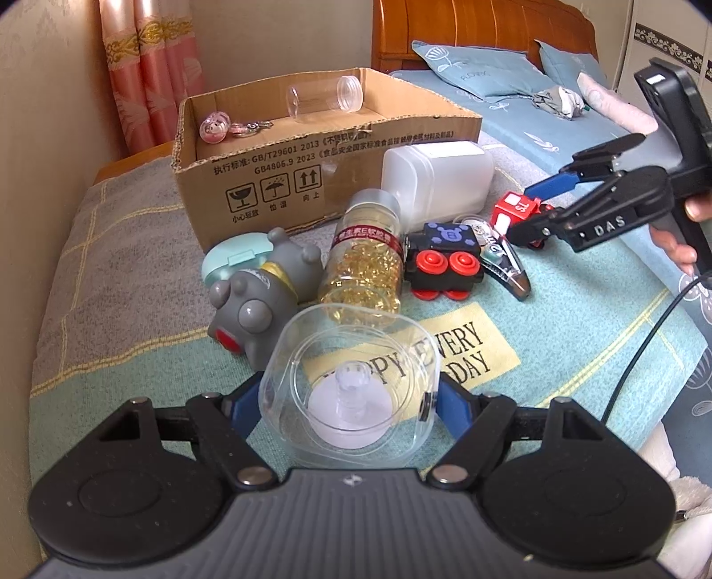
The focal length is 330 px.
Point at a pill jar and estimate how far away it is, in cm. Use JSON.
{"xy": [365, 262], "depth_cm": 17.9}
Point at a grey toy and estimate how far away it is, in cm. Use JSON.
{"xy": [258, 307], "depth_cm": 16.2}
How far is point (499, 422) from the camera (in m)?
0.079
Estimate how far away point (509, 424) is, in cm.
8.2
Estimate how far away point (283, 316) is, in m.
0.169
